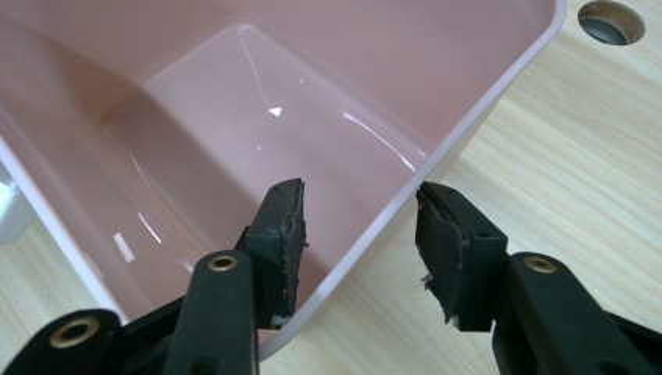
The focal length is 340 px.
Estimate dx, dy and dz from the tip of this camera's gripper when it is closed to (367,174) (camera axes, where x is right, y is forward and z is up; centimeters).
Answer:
(1.5, 10.7, 1.5)

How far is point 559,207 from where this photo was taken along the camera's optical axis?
0.691ft

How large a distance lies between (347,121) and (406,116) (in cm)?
4.0

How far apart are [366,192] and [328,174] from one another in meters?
0.03

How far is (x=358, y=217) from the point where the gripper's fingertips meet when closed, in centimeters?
9.7

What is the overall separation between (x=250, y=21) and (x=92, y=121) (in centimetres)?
14.0

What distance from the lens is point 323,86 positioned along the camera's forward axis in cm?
24.7

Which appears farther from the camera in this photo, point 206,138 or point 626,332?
point 206,138

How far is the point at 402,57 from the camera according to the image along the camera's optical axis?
196mm

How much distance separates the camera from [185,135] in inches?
9.24

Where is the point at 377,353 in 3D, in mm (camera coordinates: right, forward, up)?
(25, 181, -89)

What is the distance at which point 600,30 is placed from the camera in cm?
28.5

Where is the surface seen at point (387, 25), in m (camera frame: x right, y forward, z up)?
(0.032, 0.189, 0.090)

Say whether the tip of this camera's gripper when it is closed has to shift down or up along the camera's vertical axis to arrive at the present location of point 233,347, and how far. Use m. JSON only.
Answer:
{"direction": "down", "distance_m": 0.018}

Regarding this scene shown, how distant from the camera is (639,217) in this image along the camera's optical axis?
20.7cm

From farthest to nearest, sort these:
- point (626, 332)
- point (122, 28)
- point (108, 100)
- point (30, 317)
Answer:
point (108, 100)
point (122, 28)
point (30, 317)
point (626, 332)

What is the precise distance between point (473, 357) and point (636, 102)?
0.22 meters

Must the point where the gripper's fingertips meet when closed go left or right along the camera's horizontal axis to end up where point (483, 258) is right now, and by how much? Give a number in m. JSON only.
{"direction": "right", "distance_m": 0.023}

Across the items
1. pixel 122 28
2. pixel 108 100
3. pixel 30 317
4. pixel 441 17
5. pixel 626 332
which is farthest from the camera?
pixel 108 100

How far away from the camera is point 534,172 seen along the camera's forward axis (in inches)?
8.68

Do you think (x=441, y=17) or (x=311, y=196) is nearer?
(x=441, y=17)

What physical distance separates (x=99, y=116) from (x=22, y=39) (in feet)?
0.21

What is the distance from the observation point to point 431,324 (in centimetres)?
18.6

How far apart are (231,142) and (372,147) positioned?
3.76 inches

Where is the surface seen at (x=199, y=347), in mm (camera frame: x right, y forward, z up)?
(-20, 51, -24)

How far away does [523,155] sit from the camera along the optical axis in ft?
0.74

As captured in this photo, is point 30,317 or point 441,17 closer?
point 441,17
